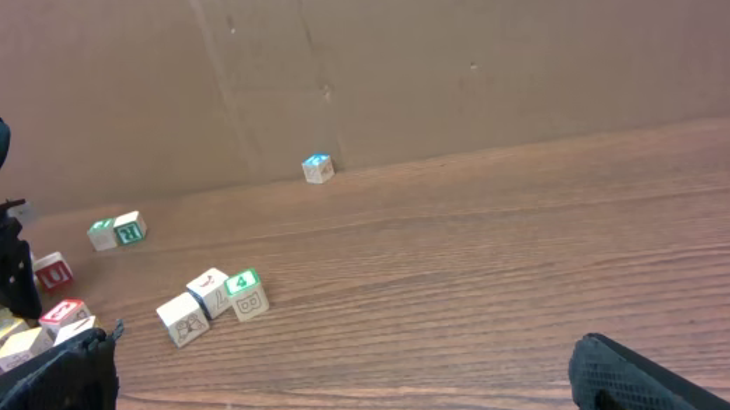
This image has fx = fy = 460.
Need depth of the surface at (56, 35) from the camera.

63.0 cm

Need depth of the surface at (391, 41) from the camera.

55.7 cm

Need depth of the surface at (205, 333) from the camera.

40.2 cm

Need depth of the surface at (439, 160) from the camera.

61.1 cm

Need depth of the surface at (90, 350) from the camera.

8.3 cm

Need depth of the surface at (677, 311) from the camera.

31.1 cm

